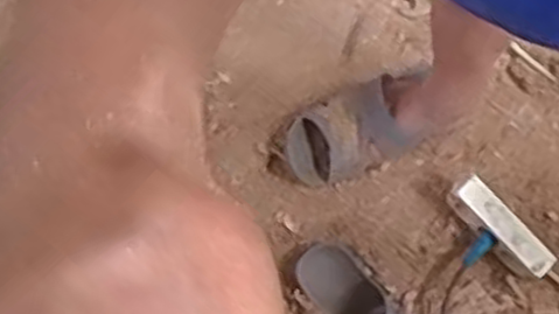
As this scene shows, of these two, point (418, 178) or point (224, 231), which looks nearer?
point (224, 231)

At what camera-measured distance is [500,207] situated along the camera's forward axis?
1.107 m

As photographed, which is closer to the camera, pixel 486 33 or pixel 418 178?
pixel 486 33

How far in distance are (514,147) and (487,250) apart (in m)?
0.165

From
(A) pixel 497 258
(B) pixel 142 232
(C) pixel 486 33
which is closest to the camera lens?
(B) pixel 142 232

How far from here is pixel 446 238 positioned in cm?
114.0

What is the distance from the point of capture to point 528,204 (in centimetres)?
118.2

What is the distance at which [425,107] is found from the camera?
1.073m

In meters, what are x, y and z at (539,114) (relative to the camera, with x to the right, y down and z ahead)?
(0.374, -0.060, 1.199)

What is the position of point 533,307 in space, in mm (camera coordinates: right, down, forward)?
(338, 201, 1108)

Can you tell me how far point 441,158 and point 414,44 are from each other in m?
0.180

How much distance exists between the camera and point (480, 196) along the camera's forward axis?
1112 mm

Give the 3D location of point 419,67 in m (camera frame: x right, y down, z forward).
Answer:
(0.204, -0.132, 1.209)

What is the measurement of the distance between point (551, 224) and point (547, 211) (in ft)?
0.062

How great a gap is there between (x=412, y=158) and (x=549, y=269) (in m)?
0.236

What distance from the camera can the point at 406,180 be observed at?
1.173 meters

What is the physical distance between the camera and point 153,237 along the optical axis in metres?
0.110

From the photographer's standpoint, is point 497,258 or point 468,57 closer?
point 468,57

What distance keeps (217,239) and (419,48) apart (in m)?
1.141

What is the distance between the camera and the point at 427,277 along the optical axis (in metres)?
1.118

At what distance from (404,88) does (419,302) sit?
29.9 centimetres

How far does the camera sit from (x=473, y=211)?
1120mm

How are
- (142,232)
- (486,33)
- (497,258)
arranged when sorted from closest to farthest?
(142,232) → (486,33) → (497,258)
